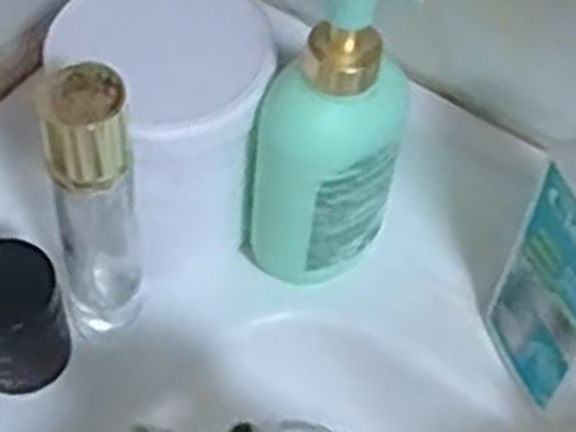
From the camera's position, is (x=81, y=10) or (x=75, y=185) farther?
(x=81, y=10)

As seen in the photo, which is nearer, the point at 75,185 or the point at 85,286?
the point at 75,185

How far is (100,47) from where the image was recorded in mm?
586

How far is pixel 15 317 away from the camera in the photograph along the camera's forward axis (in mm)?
565

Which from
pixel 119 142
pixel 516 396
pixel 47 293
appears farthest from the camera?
pixel 516 396

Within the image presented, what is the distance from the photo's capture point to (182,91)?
58.5cm

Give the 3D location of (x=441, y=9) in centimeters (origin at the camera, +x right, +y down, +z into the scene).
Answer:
(8.6, -11.7, 65.2)

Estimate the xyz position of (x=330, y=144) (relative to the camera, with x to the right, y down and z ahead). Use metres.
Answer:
(0.020, -0.034, 0.546)

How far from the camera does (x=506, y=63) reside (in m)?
0.631

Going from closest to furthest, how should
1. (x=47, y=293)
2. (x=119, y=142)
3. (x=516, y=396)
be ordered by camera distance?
(x=119, y=142)
(x=47, y=293)
(x=516, y=396)

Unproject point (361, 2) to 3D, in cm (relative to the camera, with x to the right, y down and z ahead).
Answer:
(3.2, -9.3, 49.9)

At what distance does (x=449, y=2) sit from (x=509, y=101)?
0.219 ft

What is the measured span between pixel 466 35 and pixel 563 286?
16.1 centimetres

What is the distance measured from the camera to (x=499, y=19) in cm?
62.9

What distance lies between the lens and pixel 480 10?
0.635 meters

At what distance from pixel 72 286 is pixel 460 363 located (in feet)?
0.720

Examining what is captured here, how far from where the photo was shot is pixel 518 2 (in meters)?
0.618

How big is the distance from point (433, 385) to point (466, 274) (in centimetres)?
6.7

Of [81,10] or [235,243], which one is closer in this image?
[81,10]

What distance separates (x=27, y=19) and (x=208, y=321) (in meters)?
0.208

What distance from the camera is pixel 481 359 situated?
0.637 metres

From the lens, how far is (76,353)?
630mm

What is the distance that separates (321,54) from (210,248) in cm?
16.0
